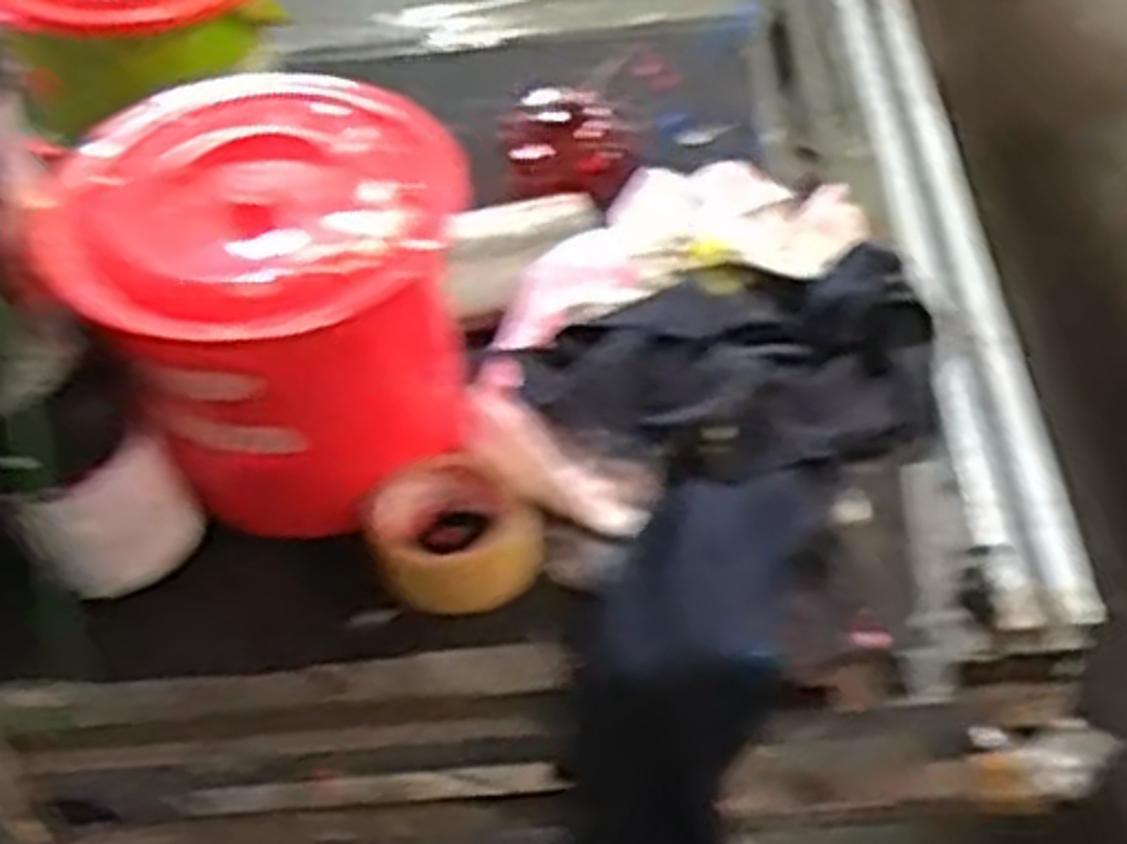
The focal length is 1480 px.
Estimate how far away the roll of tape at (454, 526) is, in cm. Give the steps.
Edges: (365, 535), (544, 535)
True span ≈ 11.3 cm
Span in the image = 544 - 365 = 179 px
Distance from the camera = focal length × true span / span in the image = 1480 × 11.3 / 179 = 93.4 cm
